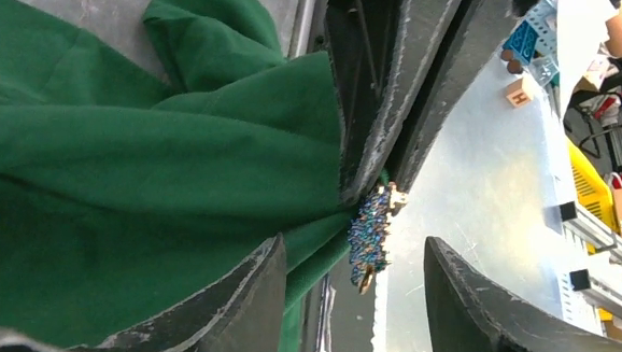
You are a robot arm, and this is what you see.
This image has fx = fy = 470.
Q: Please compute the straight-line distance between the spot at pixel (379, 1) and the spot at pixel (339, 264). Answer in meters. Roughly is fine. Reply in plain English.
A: The straight-line distance between the spot at pixel (379, 1) and the spot at pixel (339, 264) is 0.25 m.
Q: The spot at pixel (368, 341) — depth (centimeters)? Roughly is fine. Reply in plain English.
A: The spot at pixel (368, 341) lies at roughly 36 cm from the camera.
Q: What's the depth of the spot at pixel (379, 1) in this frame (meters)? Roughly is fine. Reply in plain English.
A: The spot at pixel (379, 1) lies at roughly 0.16 m from the camera.
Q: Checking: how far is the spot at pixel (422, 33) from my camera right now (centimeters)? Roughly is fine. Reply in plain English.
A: From the lens, the spot at pixel (422, 33) is about 13 cm away.
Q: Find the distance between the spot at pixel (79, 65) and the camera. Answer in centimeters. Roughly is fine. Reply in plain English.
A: Seen from the camera, the spot at pixel (79, 65) lies at a depth of 29 cm.
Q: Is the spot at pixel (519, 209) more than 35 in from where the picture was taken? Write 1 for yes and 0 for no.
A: 0
